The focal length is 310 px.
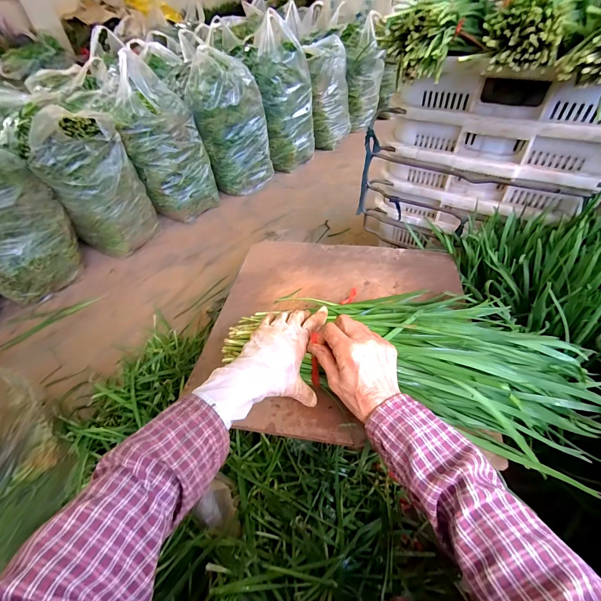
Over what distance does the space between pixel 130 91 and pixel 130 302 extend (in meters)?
0.741

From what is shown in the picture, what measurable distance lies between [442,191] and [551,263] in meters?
0.264

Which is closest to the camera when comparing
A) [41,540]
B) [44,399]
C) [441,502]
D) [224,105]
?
[41,540]

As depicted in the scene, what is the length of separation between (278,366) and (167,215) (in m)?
1.262

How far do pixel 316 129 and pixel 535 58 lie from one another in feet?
5.026

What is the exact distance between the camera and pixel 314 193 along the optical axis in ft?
4.997

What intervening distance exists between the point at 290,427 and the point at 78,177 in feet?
3.734

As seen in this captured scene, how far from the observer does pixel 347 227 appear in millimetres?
1321

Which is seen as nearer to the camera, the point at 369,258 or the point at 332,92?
the point at 369,258

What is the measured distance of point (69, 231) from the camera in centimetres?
110.5

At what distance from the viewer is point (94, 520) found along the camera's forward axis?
0.223 m

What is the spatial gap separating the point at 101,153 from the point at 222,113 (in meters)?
0.523

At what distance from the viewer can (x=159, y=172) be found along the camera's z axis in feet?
4.151

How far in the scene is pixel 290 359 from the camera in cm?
36.2

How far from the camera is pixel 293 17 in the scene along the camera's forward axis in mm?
1910

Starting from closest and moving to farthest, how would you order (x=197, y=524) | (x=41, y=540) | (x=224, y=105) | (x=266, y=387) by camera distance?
(x=41, y=540) < (x=266, y=387) < (x=197, y=524) < (x=224, y=105)

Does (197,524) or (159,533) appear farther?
(197,524)

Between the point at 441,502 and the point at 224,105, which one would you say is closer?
the point at 441,502

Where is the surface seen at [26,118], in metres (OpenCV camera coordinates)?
(-0.848, -0.561, 0.952)

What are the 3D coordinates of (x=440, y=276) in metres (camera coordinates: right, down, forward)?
(0.273, -0.045, 0.600)

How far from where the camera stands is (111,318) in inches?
40.13

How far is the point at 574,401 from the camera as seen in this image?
1.243 feet

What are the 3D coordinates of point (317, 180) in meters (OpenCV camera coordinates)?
(0.090, -0.625, 1.617)
